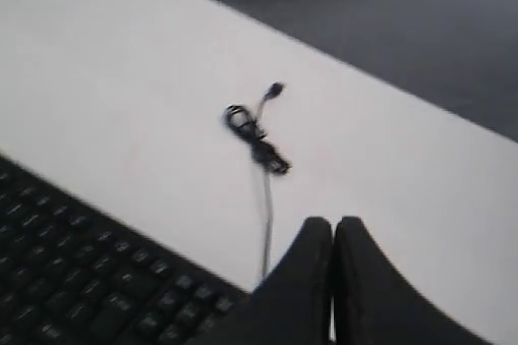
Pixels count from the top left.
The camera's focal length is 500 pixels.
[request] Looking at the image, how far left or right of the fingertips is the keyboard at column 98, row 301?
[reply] Left by 16.6 centimeters
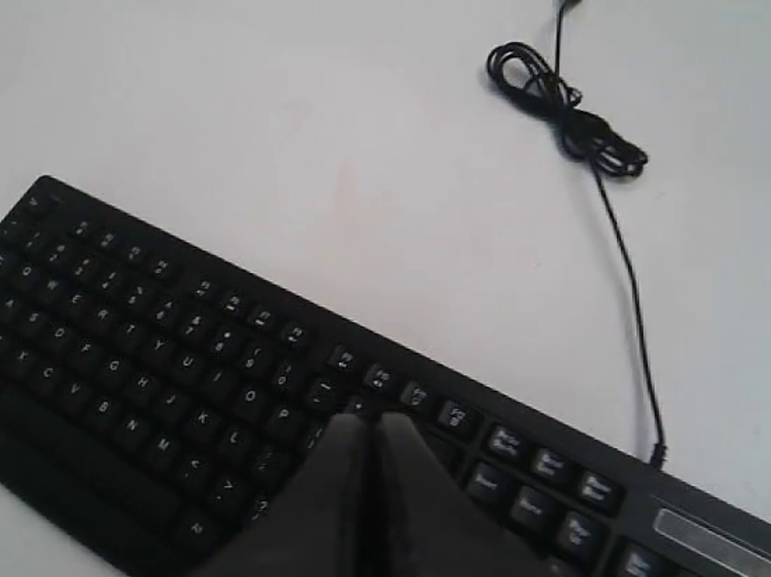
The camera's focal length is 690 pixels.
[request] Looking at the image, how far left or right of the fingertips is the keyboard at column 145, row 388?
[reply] Left by 10.1 centimeters
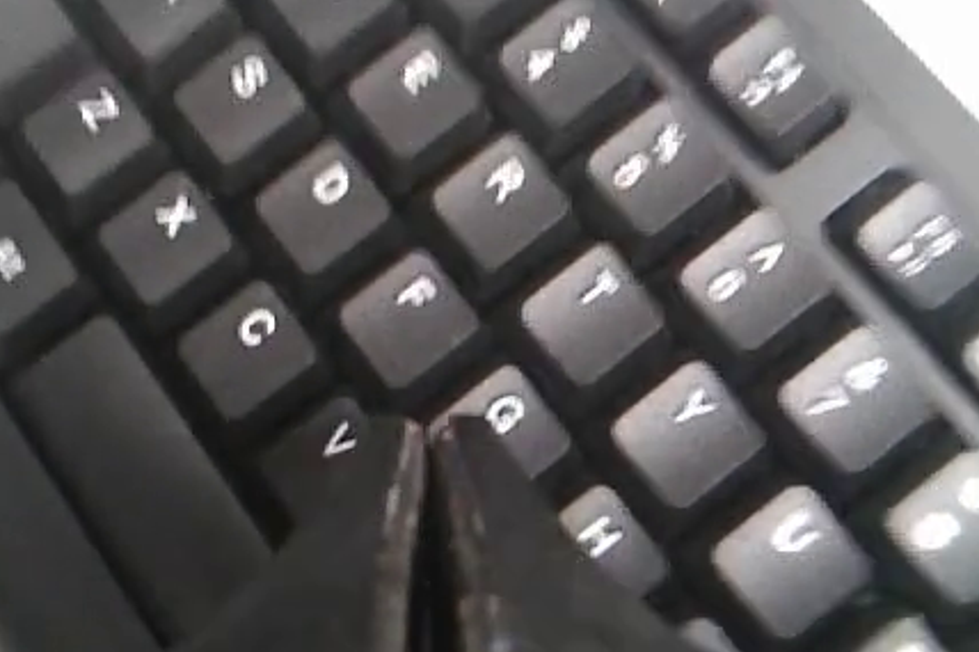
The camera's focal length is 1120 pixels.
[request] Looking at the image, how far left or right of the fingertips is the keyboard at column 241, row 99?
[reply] Left by 2.4 centimeters
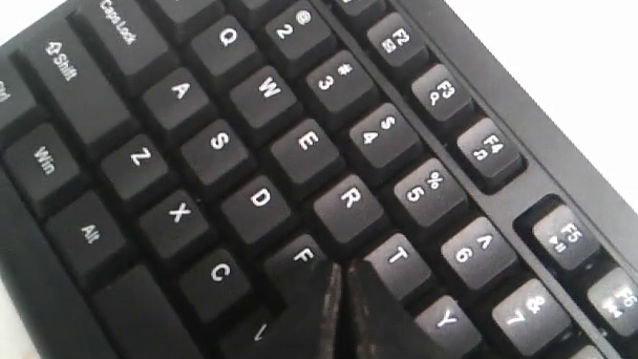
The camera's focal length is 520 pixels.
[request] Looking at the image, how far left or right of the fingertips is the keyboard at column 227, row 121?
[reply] Left by 3.1 centimeters
